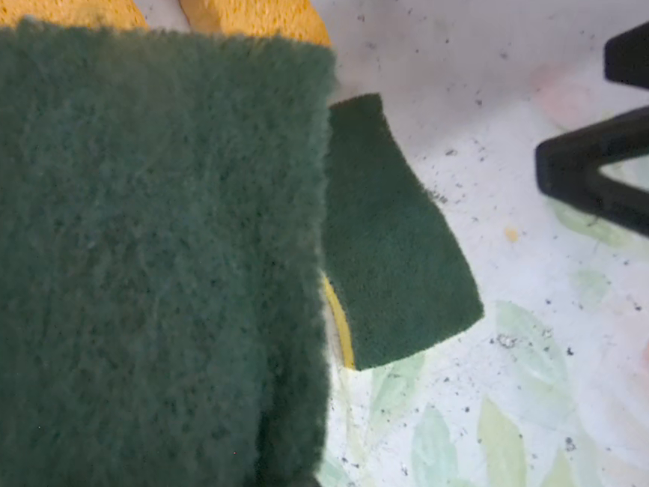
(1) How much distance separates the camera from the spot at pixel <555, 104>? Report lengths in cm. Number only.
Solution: 33.1
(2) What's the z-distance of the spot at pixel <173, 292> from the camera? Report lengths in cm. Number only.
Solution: 7.6
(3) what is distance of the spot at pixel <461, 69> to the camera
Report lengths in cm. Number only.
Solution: 31.3
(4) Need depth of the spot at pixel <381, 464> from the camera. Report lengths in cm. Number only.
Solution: 25.4
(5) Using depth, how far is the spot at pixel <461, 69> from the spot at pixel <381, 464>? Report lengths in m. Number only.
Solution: 0.202
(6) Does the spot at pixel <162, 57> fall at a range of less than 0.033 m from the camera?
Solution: no
